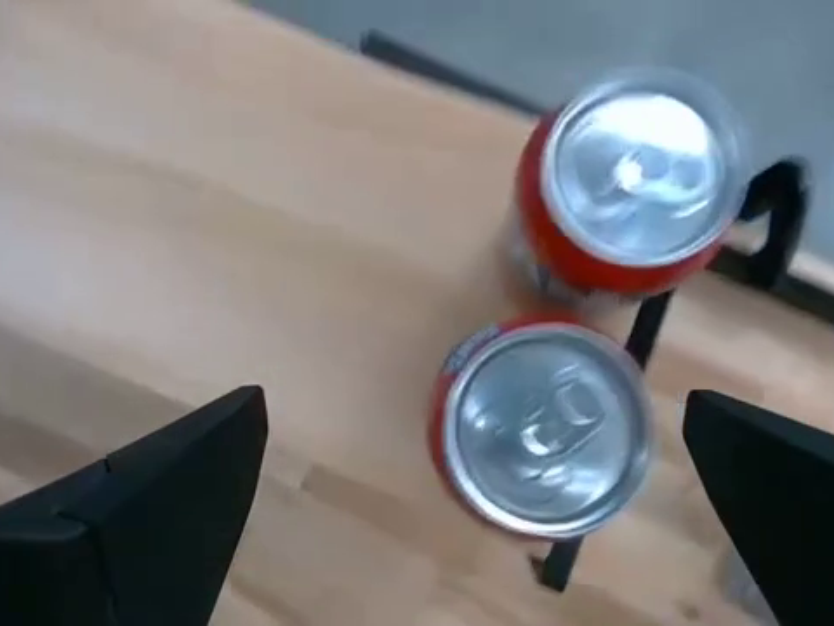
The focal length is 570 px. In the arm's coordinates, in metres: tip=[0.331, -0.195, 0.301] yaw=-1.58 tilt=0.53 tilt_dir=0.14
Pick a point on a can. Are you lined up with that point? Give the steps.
Can: pixel (539, 425)
Where the gripper would land: (490, 408)
Gap right in the picture ~ 0.012 m
Gap up in the picture ~ -0.005 m
Picture right, in the arm's axes = (cos(yaw), sin(yaw)) = (cos(-1.58), sin(-1.58)) = (-0.009, -1.000)
Picture up, in the arm's axes = (-sin(yaw), cos(yaw)) = (1.000, -0.009)
Move = gap right * picture right + gap up * picture up = 0.012 * (-0.009, -1.000) + (-0.005) * (1.000, -0.009) = (-0.005, -0.012) m
Target = tip + move = (0.331, -0.195) + (-0.005, -0.012) = (0.326, -0.207) m
Distance to move = sqrt((-0.005)**2 + (-0.012)**2) = 0.013 m
Lined up (within 0.02 m)? 0.013 < 0.02, so yes
